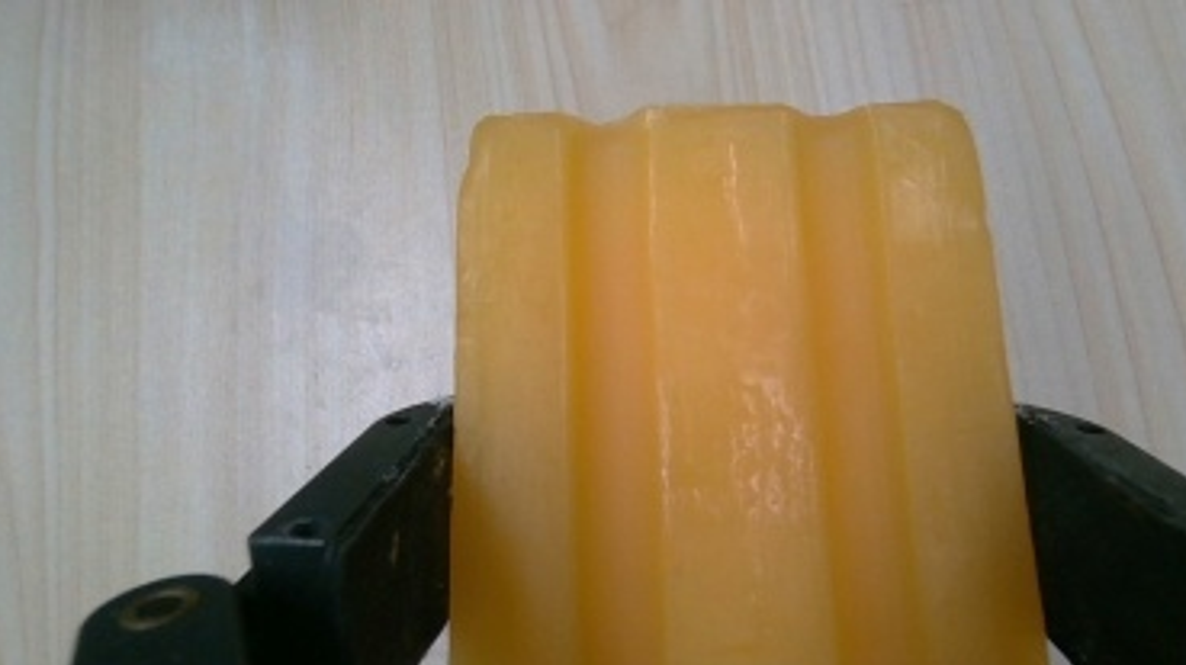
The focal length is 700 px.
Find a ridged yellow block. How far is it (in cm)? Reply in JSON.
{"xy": [750, 602], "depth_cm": 7.3}
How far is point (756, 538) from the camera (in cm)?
7.4
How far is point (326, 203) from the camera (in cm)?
18.8
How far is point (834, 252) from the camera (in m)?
0.083
